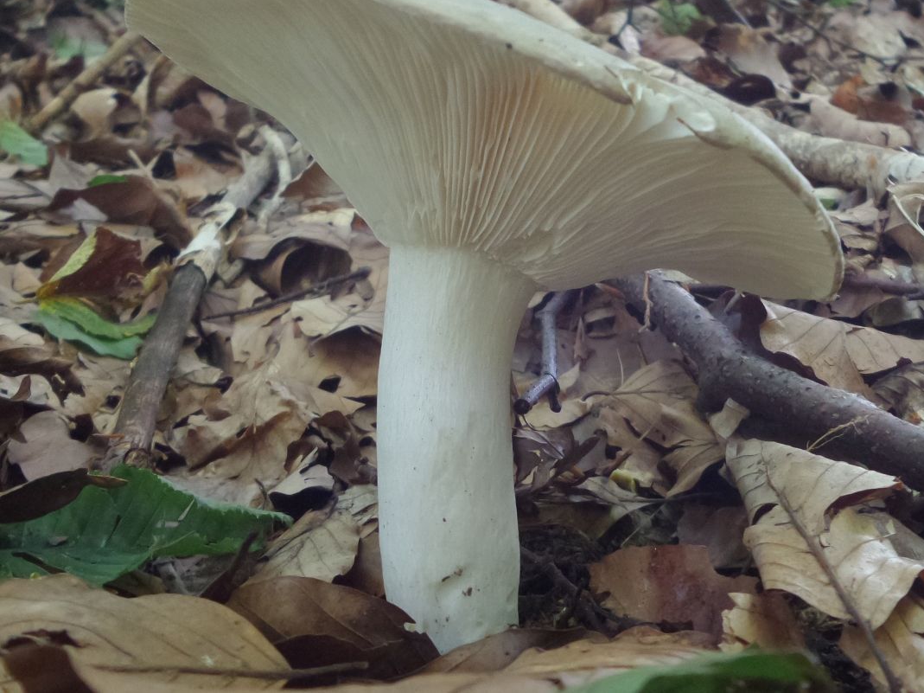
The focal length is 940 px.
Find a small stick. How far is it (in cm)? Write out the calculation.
Location: (181, 311)
Endpoints: (124, 460), (268, 146)
Size in pixels = sqrt((268 - 124)**2 + (460 - 146)**2) = 345 px
Actual size ~ 11.6 cm
Depth = focal length * actual size / size in pixels = 940 * 11.6 / 345 = 31.6 cm
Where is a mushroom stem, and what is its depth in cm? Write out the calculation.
Location: (449, 442)
Endpoints: (446, 248), (452, 647)
Size in pixels = sqrt((452 - 446)**2 + (647 - 248)**2) = 399 px
Actual size ~ 8.8 cm
Depth = focal length * actual size / size in pixels = 940 * 8.8 / 399 = 20.7 cm
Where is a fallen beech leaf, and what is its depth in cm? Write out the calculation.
Location: (333, 622)
Endpoints: (232, 595), (435, 656)
Size in pixels = sqrt((435 - 232)**2 + (656 - 595)**2) = 212 px
Actual size ~ 4.4 cm
Depth = focal length * actual size / size in pixels = 940 * 4.4 / 212 = 19.5 cm
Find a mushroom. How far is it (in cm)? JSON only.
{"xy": [479, 208], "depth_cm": 20.2}
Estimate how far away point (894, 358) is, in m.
0.280
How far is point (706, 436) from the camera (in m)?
0.274
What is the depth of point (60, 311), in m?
0.312
